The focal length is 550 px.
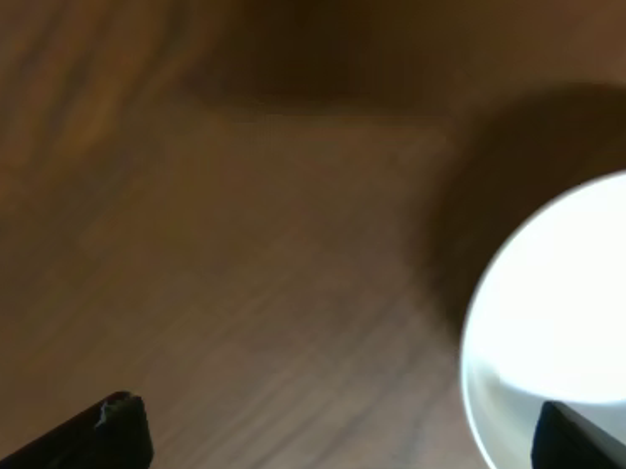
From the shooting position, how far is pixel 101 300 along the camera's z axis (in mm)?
226

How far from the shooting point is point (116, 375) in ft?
0.746

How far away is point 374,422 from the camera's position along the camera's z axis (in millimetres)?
217

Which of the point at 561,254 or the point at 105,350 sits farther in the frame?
the point at 105,350

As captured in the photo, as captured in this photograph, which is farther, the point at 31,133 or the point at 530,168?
the point at 31,133

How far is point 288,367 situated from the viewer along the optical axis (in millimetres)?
219

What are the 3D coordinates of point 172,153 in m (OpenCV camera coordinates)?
(-0.056, -0.032, 0.220)

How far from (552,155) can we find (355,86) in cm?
7.9

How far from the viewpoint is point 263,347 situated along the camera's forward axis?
22.0 cm

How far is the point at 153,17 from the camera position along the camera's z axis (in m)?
0.218

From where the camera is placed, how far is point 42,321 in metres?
0.230

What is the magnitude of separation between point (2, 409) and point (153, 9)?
0.583ft

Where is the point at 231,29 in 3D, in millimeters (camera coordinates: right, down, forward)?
(-32, -80, 215)

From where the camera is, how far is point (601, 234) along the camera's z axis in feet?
0.659

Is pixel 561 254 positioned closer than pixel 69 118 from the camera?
Yes

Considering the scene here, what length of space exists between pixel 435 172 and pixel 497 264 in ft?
0.139

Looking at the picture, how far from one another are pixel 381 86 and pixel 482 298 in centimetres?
8.9

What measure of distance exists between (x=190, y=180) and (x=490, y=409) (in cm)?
14.4

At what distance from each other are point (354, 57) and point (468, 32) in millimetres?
44

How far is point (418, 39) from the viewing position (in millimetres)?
207

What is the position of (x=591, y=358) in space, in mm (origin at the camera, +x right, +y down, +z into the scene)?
(108, 48, 206)
